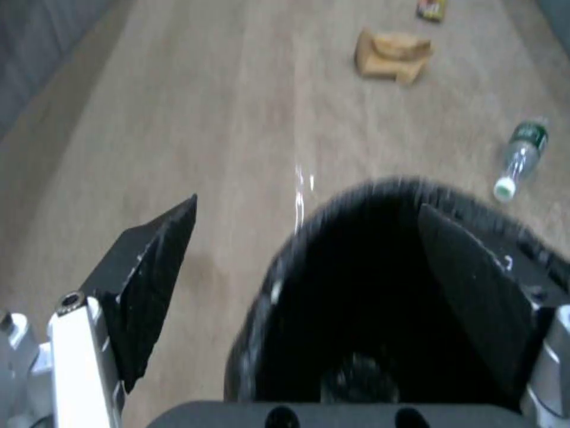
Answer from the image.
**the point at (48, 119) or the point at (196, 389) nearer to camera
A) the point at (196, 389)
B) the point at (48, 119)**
A

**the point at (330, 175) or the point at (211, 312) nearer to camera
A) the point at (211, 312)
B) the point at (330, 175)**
A

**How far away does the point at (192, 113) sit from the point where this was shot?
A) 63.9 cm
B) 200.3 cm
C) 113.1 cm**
A

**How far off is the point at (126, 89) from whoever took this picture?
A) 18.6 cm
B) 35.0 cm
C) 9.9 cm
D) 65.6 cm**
D

